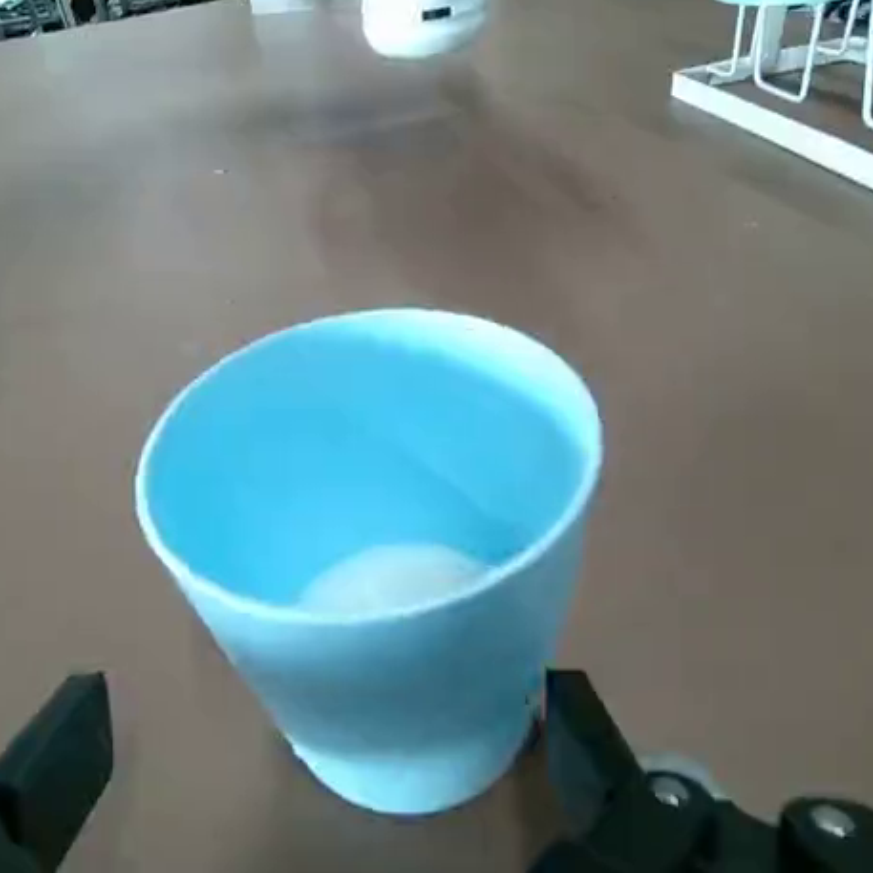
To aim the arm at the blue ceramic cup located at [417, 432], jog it 18 millimetres right and 50 millimetres up.
